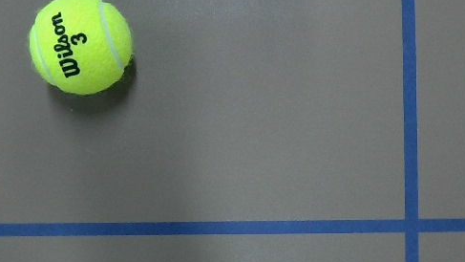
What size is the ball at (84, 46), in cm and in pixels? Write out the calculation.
True size ≈ 6.5 cm
Opposite edges: (35, 19), (124, 68)
Size in pixels = √((124 − 35)² + (68 − 19)²) = 102 px
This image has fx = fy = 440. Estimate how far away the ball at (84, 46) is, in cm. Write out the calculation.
Distance from the camera = focal length × true size ÷ size in pixels = 440 × 6.5 ÷ 102 = 28.0 cm
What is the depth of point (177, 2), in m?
0.341
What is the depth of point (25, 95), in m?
0.344
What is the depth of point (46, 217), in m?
0.343
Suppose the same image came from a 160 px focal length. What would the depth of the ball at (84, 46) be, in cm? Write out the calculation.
Distance from the camera = focal length × true size ÷ size in pixels = 160 × 6.5 ÷ 102 = 10.2 cm
